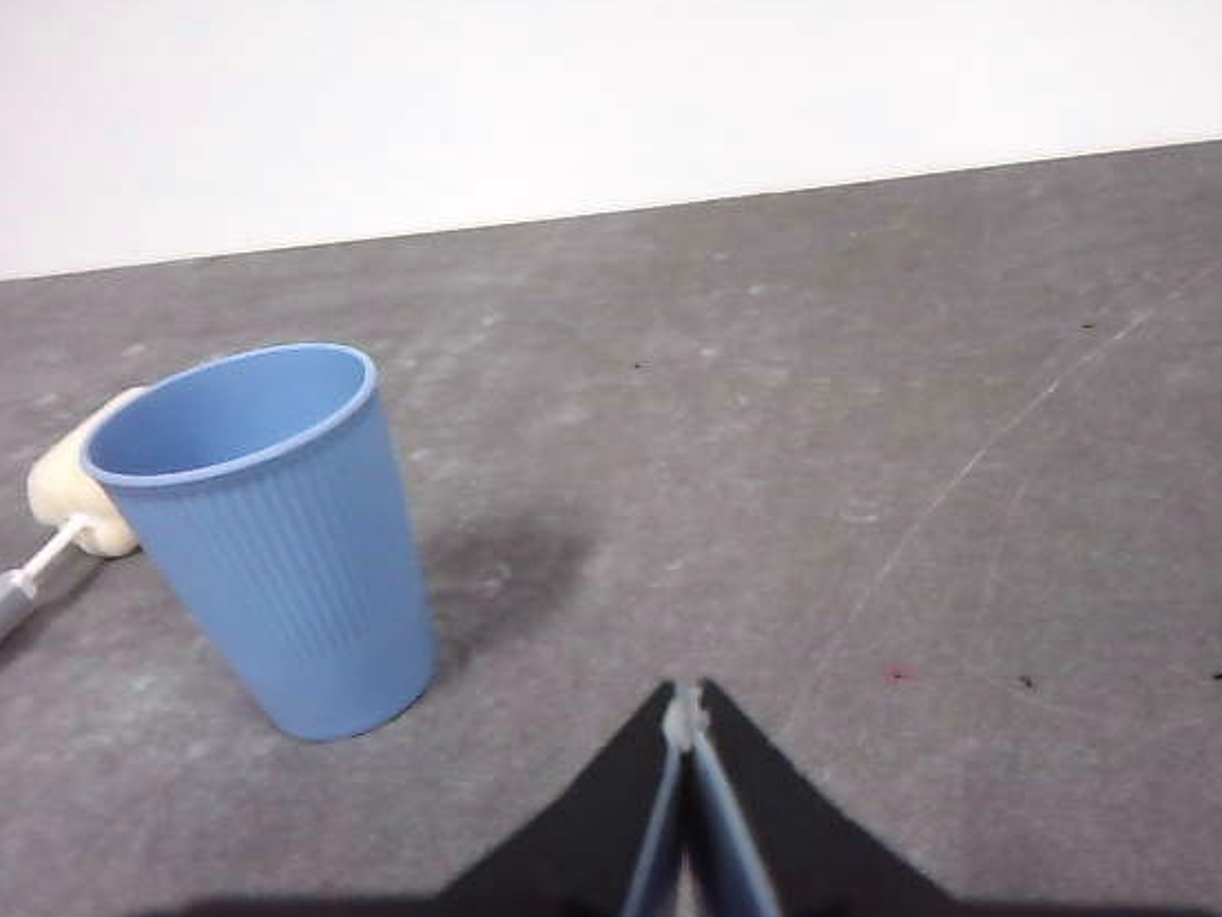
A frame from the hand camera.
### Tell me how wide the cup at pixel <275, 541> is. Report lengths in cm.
7cm

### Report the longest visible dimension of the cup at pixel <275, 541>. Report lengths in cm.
12cm

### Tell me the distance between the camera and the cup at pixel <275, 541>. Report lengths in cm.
27cm

